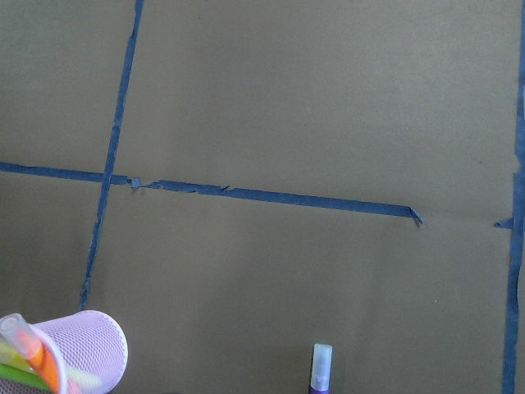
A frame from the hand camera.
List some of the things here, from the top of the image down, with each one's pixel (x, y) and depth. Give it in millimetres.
- orange marker: [13, 327], 276 mm
- white mesh pen holder: [89, 349], 323 mm
- purple marker: [321, 359], 332 mm
- green marker: [16, 375], 283 mm

